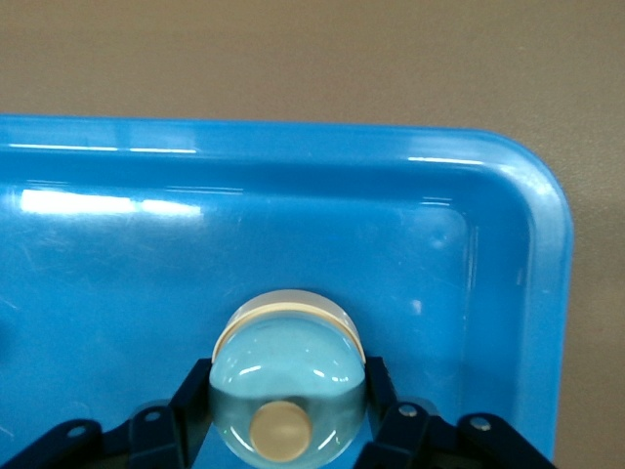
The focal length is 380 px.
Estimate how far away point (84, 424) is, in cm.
10.6
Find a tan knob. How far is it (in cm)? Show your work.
Location: (281, 432)
Opposite edges: (249, 431), (312, 431)
Size in the image = 312 − 249 = 63 px
Real size ≈ 1.9 cm
Depth = focal length × real size ÷ size in the image = 380 × 1.9 ÷ 63 = 11.5 cm
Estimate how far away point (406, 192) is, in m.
0.146
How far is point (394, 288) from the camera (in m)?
0.157
